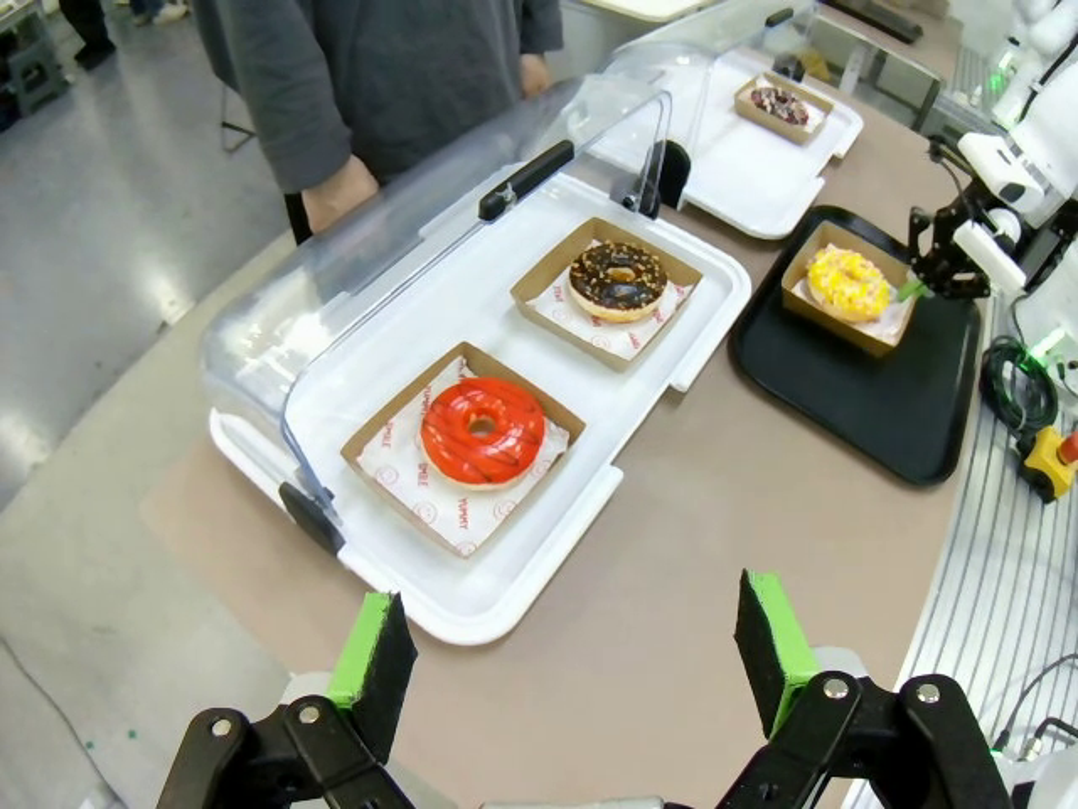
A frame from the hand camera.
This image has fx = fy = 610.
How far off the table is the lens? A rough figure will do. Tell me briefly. It's 44 cm up.
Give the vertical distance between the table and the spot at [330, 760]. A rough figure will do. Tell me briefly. It's 34 cm up.
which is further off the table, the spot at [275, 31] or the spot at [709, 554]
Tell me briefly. It's the spot at [275, 31].
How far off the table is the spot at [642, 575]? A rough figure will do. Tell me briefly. It's 0 cm up.
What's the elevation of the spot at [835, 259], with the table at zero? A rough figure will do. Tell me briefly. Its height is 5 cm.
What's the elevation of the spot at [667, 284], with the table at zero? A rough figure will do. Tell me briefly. Its height is 2 cm.
